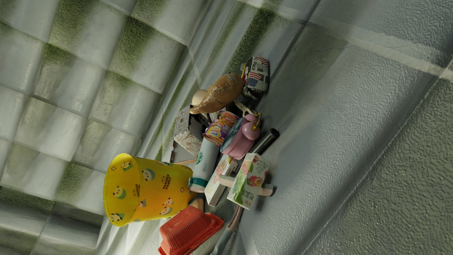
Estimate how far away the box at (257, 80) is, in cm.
100.7
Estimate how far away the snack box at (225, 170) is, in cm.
100.1
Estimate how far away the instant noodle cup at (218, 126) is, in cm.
103.1
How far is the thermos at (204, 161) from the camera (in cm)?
111.2
